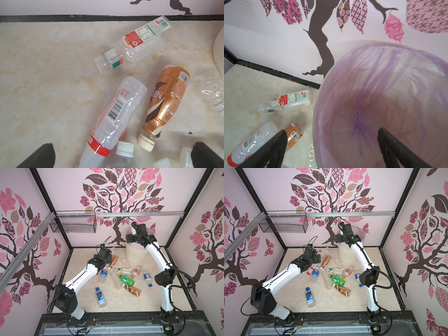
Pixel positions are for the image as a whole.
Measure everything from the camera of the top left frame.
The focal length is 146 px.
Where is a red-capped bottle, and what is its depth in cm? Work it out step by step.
Pixel: (109, 125)
Edge pixels: (95, 126), (119, 140)
Apparent size = sqrt((119 - 95)^2 + (140 - 126)^2) = 28 px
Actual size ≈ 5.1 cm
Depth = focal length * actual size / apparent size = 146 * 5.1 / 28 = 26.6 cm
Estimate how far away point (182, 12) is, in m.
0.46
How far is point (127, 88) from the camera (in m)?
0.28
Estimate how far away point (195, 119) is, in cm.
31.3
